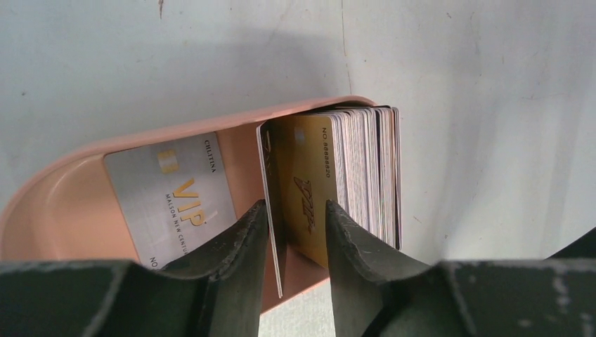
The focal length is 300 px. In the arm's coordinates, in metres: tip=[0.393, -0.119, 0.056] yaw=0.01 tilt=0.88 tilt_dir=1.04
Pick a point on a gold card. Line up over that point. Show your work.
Gold card: pixel (306, 176)
Where the gripper would land: (258, 188)
Offset right in the picture: about 0.013 m
Offset up in the picture: about 0.012 m
Picture right, in the arm's axes = (cos(yaw), sin(yaw)) = (cos(0.01), sin(0.01)) = (1.000, 0.010)
Picture up, in the arm's axes = (-sin(yaw), cos(yaw)) = (-0.010, 1.000)
Move = offset right * picture right + offset up * picture up = 0.013 * (1.000, 0.010) + 0.012 * (-0.010, 1.000) = (0.013, 0.012) m
Target = tip + move = (0.393, -0.119) + (0.013, 0.012) = (0.406, -0.107) m
Distance to move = sqrt(0.013^2 + 0.012^2) = 0.018 m
Lined up before the move (within 0.02 m)? 0.018 < 0.02, so yes
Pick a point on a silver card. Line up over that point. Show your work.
Silver card: pixel (168, 196)
Where the gripper would land: (258, 188)
Offset right in the picture: about -0.052 m
Offset up in the picture: about 0.003 m
Picture right, in the arm's axes = (cos(yaw), sin(yaw)) = (cos(0.01), sin(0.01)) = (1.000, 0.010)
Picture up, in the arm's axes = (-sin(yaw), cos(yaw)) = (-0.010, 1.000)
Move = offset right * picture right + offset up * picture up = -0.052 * (1.000, 0.010) + 0.003 * (-0.010, 1.000) = (-0.052, 0.002) m
Target = tip + move = (0.393, -0.119) + (-0.052, 0.002) = (0.341, -0.117) m
Distance to move = sqrt((-0.052)^2 + 0.002^2) = 0.052 m
Lined up before the move (within 0.02 m)? 0.052 >= 0.02, so no
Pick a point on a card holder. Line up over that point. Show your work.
Card holder: pixel (63, 182)
Where the gripper would land: (258, 188)
Offset right in the picture: about -0.096 m
Offset up in the picture: about 0.015 m
Picture right, in the arm's axes = (cos(yaw), sin(yaw)) = (cos(0.01), sin(0.01)) = (1.000, 0.010)
Picture up, in the arm's axes = (-sin(yaw), cos(yaw)) = (-0.010, 1.000)
Move = offset right * picture right + offset up * picture up = -0.096 * (1.000, 0.010) + 0.015 * (-0.010, 1.000) = (-0.096, 0.014) m
Target = tip + move = (0.393, -0.119) + (-0.096, 0.014) = (0.297, -0.105) m
Distance to move = sqrt((-0.096)^2 + 0.014^2) = 0.097 m
Lined up before the move (within 0.02 m)? 0.097 >= 0.02, so no
